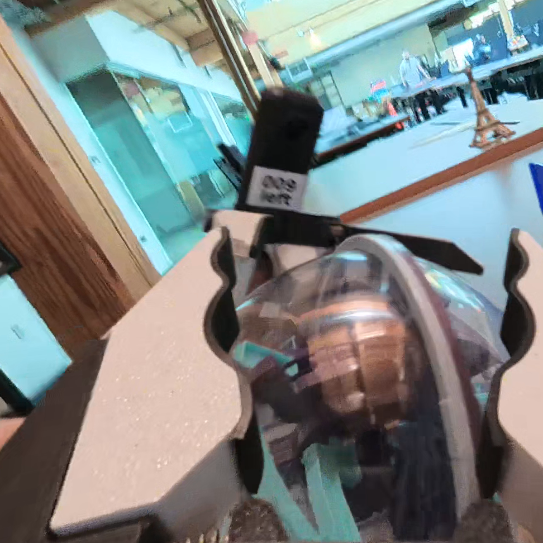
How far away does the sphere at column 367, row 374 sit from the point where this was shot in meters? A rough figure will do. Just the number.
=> 0.13
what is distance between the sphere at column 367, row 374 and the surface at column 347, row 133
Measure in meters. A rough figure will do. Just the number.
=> 3.70
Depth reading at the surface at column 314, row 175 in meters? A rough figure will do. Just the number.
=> 1.85
